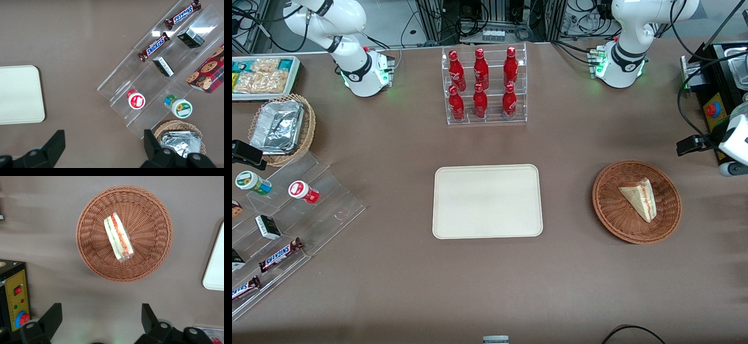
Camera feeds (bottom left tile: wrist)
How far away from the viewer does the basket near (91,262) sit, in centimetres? Approximately 45.3 centimetres
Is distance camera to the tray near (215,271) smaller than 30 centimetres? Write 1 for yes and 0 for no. 0
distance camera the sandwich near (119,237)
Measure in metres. Approximately 0.369 metres
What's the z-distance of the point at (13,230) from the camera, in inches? Approximately 18.4 inches
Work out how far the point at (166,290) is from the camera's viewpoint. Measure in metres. Approximately 0.527 metres
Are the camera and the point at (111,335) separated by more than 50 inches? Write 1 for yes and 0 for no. 0
